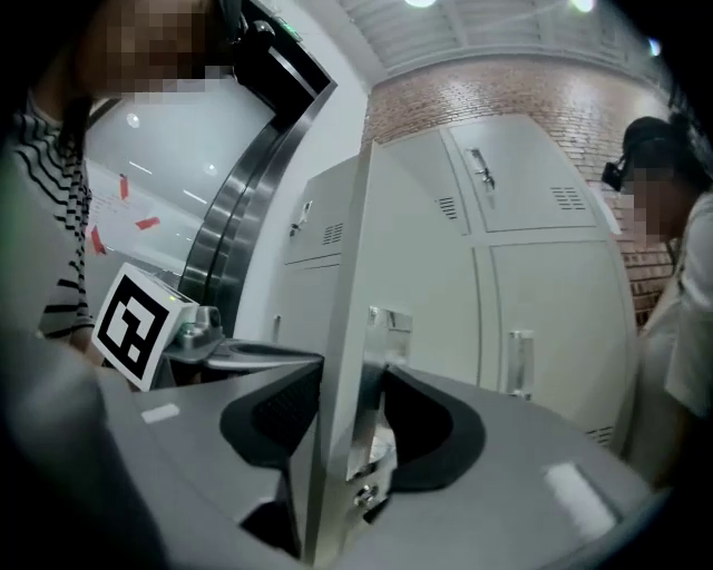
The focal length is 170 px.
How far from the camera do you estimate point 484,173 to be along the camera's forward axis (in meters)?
0.287

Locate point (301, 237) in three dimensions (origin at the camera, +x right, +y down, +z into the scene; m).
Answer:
(-0.192, -0.155, 0.551)

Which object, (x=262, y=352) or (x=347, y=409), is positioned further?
(x=262, y=352)

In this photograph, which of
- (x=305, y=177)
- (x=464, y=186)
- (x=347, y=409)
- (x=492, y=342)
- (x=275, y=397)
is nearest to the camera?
(x=275, y=397)

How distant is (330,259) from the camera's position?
0.444m

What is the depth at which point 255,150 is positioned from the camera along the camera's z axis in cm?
67.1

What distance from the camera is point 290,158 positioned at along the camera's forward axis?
0.623m

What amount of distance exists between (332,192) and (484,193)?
1.518 ft

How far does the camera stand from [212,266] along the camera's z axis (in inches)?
20.88

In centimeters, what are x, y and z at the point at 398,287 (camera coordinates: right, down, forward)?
(2.9, 0.4, 11.7)

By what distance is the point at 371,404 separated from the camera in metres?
0.095

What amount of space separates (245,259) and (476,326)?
0.605 meters

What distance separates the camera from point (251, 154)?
0.652m

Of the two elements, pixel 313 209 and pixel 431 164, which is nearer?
pixel 431 164

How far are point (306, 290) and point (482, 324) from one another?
0.411 m

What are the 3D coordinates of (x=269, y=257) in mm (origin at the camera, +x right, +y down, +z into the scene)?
(-321, -91, 567)

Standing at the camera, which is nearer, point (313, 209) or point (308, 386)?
point (308, 386)

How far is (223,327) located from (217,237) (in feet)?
1.290

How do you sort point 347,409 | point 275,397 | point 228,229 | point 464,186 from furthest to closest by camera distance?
point 228,229 → point 464,186 → point 347,409 → point 275,397

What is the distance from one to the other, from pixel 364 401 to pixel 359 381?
0.016m

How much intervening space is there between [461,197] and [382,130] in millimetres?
1561

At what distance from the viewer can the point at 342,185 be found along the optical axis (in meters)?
0.530

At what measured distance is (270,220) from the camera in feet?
1.886
